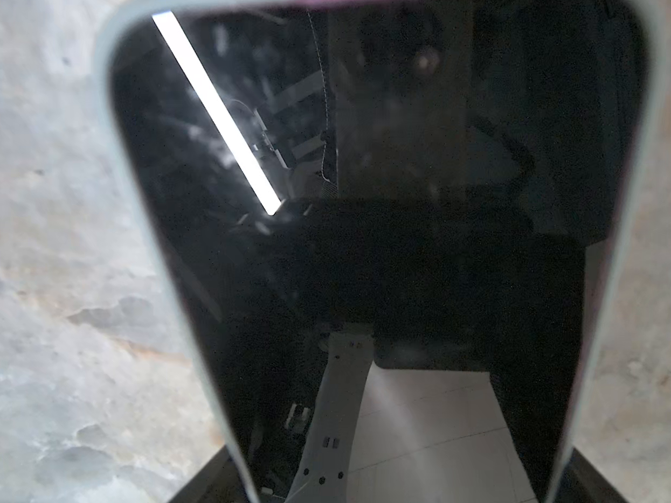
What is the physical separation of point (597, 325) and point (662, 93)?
1.70 inches

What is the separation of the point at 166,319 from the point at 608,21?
0.095 m

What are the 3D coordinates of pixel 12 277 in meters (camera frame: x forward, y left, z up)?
(0.084, 0.064, -0.005)

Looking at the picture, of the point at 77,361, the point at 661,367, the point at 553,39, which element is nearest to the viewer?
the point at 553,39

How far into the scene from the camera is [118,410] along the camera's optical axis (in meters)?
0.099

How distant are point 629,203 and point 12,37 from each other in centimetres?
10.3

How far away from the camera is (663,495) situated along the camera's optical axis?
0.090 m

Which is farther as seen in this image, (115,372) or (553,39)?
(115,372)

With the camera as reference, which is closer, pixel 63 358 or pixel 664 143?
pixel 664 143

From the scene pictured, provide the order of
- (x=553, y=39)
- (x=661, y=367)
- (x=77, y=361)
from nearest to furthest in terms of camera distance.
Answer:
1. (x=553, y=39)
2. (x=661, y=367)
3. (x=77, y=361)

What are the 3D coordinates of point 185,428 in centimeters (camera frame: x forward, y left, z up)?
(9.9, 3.7, -4.2)

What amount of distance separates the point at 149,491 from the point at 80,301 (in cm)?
6.3

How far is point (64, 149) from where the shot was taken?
0.228ft

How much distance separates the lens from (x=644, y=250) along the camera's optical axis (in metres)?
0.061

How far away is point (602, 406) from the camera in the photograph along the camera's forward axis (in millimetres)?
79

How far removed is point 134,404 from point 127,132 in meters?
0.063

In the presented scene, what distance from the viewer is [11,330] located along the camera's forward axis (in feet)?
0.298

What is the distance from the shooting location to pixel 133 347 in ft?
0.291

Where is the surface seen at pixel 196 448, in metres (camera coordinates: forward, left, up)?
(0.103, 0.035, -0.049)

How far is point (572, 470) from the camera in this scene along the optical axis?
0.071 metres

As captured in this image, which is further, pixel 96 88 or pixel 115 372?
pixel 115 372

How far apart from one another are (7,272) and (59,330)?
14 mm

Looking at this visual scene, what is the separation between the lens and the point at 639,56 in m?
0.049
